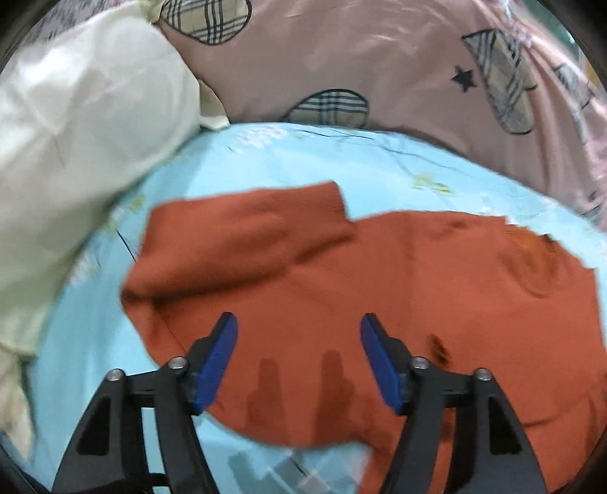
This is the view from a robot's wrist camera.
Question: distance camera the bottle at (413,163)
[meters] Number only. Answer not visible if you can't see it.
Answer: not visible

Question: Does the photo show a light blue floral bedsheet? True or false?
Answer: true

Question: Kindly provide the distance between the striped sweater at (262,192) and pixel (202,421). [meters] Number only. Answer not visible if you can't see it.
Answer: not visible

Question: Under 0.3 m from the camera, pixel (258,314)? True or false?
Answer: true

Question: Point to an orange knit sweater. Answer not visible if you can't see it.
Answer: (398,289)

